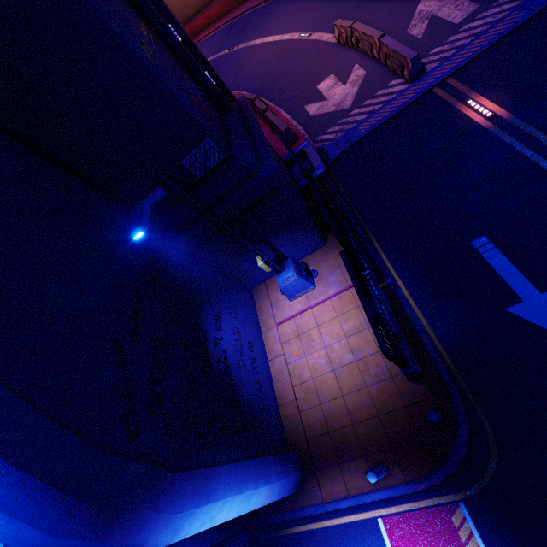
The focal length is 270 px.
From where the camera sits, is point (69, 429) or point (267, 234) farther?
point (267, 234)

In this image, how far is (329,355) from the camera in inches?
317

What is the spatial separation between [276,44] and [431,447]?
943 inches

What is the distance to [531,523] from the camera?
16.3 ft

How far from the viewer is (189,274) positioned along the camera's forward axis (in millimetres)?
7910

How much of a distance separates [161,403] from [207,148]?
221 inches

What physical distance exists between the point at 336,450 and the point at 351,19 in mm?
20296

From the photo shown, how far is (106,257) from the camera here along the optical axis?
580cm

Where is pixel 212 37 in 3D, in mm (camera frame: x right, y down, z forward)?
(-6330, -24477, 28328)

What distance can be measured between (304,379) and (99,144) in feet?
25.9

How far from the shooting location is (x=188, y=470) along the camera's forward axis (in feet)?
15.2

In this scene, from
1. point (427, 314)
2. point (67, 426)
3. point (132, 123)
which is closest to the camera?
point (67, 426)

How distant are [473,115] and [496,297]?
20.1 ft

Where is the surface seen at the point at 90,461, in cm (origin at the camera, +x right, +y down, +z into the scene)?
(-239, 246, 357)

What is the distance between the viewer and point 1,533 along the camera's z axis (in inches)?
128

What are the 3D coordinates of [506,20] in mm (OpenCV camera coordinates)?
(7990, -8664, 9383)

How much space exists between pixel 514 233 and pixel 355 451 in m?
6.74

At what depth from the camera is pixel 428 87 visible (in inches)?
398

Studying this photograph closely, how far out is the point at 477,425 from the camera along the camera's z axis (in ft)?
19.3

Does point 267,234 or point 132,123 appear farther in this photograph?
point 267,234

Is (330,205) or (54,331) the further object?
(330,205)

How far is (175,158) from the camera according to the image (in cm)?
649

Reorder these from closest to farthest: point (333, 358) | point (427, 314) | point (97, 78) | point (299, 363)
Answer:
1. point (97, 78)
2. point (427, 314)
3. point (333, 358)
4. point (299, 363)
